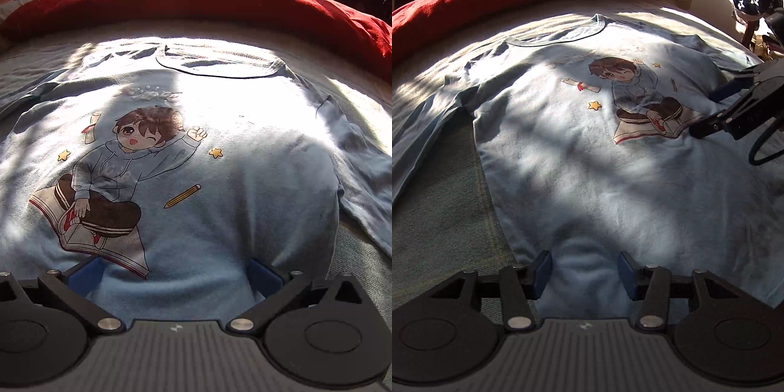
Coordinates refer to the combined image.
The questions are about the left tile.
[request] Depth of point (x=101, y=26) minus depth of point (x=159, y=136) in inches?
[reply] approximately 11.9 inches
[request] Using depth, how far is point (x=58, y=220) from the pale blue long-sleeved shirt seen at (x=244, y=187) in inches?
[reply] approximately 5.7 inches
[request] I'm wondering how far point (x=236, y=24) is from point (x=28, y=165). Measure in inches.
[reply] approximately 21.7 inches
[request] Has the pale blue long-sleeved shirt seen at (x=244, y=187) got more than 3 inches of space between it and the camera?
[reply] yes
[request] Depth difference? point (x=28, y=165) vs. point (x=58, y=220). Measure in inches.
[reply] approximately 1.3 inches
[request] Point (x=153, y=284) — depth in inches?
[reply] approximately 5.0 inches
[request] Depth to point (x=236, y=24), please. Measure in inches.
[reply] approximately 17.3 inches
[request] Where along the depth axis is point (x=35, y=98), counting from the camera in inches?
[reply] approximately 9.3 inches
